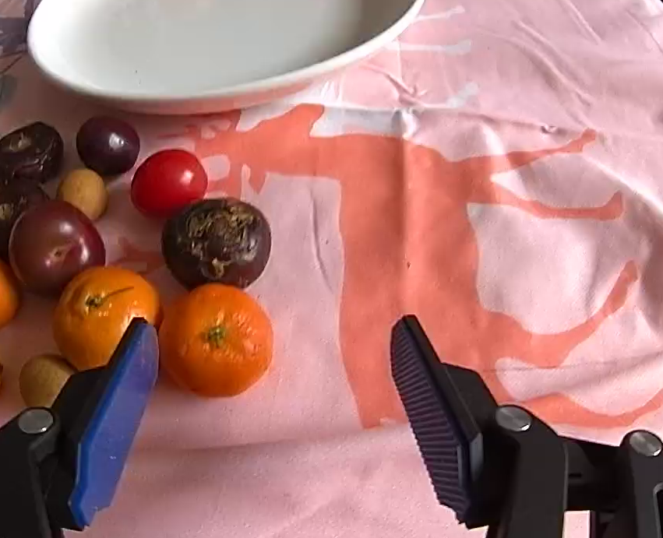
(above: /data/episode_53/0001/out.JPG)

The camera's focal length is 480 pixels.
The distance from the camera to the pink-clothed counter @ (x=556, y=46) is 25.2 cm.
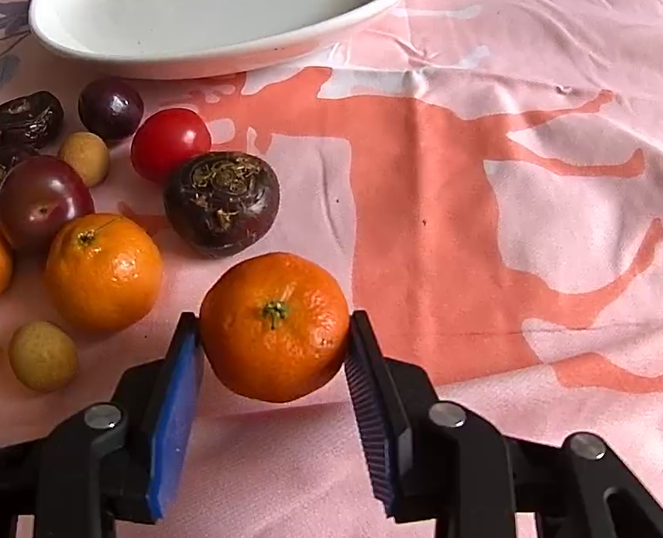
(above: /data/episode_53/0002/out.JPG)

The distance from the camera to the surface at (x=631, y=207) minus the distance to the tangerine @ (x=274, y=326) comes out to 5.8 cm.
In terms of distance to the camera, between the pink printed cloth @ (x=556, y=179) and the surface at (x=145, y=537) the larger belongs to the pink printed cloth @ (x=556, y=179).
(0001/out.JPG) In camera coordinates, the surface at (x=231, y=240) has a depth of 17.0 cm.
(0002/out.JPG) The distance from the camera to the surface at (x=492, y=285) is 16.0 cm.
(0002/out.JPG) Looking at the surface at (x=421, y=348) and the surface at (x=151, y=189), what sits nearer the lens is the surface at (x=421, y=348).
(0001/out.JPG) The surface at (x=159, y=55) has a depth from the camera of 24.7 cm.
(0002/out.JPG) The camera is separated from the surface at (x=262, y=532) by 11.8 cm.
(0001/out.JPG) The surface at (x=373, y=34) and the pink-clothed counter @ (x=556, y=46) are 12.0 cm apart.
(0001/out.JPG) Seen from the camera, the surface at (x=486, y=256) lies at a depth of 18.6 cm.
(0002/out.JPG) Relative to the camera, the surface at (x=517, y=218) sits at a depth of 17.1 cm.
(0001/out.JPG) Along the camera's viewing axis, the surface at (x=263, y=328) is 15.4 cm out.
